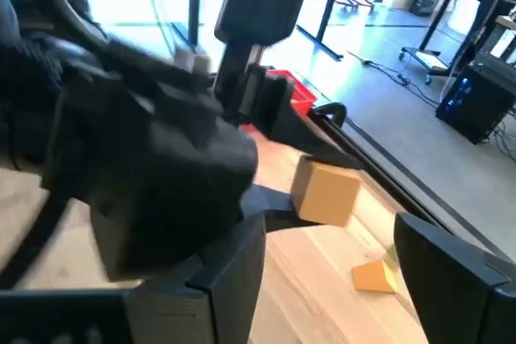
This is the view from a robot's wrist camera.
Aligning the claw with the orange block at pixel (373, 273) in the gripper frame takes 0.08 meters right and 0.20 meters down.
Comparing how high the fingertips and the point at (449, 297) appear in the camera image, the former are higher.
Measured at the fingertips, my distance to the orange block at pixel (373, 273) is 0.31 meters.
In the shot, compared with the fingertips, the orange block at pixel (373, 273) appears lower.
